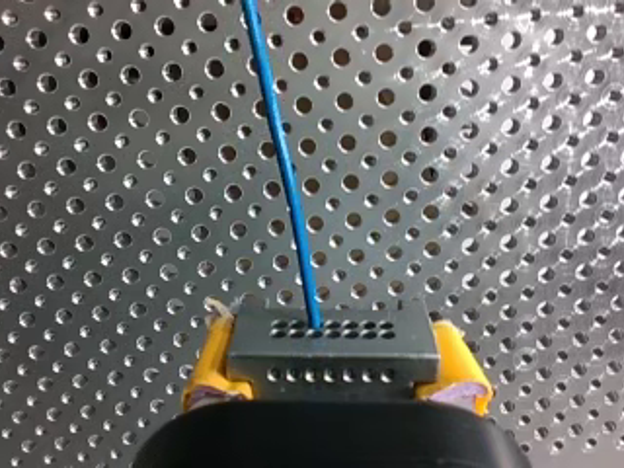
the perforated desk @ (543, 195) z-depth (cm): 28.8
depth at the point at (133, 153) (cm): 28.7
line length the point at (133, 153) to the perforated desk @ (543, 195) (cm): 20.1
